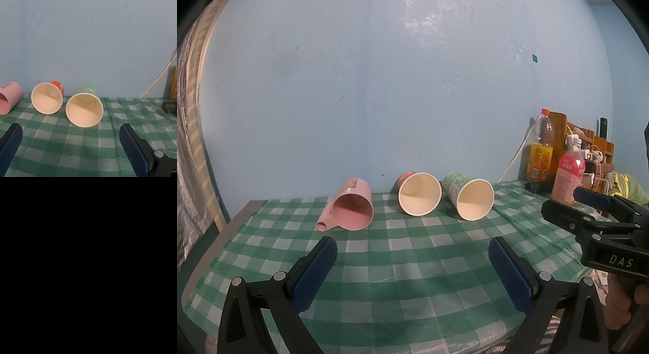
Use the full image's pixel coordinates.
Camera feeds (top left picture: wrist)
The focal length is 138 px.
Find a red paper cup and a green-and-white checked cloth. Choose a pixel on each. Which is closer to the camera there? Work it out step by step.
Red paper cup: pixel (48, 98), depth ≈ 40.2 cm
Green-and-white checked cloth: pixel (68, 158), depth ≈ 22.9 cm
Comparison: 22.9 < 40.2
Closer: green-and-white checked cloth
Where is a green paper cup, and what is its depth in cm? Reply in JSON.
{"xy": [84, 109], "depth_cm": 35.7}
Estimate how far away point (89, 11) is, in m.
0.370
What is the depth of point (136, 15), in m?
0.357
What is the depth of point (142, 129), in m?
0.297
